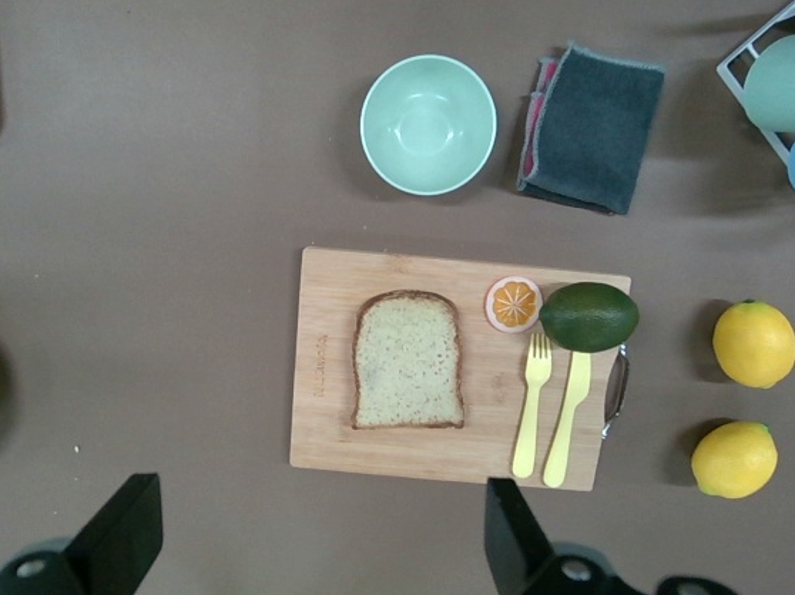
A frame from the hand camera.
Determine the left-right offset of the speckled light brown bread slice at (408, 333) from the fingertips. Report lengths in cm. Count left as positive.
-5.8
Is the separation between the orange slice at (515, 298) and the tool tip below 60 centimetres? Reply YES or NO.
YES
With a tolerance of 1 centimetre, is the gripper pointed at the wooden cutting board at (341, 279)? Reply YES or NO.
NO
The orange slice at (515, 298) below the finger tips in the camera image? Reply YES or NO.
NO
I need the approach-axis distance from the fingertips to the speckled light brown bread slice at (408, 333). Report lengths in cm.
39.8
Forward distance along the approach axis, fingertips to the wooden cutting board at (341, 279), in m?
0.397
